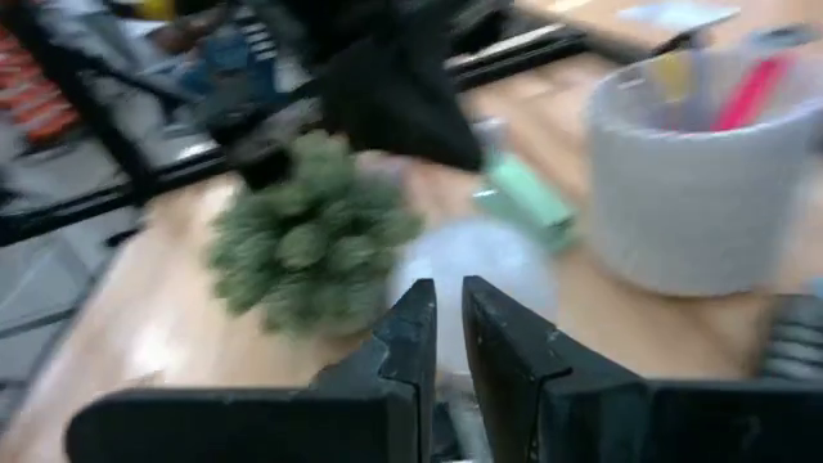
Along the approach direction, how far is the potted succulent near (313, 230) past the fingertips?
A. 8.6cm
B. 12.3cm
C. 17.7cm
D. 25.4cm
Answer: B
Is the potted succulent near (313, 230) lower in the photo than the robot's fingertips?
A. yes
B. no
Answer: B
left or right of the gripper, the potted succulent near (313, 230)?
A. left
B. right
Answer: A
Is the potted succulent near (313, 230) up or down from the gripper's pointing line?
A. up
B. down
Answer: B
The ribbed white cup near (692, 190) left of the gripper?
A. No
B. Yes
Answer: A
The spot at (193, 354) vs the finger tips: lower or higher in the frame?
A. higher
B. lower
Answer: B
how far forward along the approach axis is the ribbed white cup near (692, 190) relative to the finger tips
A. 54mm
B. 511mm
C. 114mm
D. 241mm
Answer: C
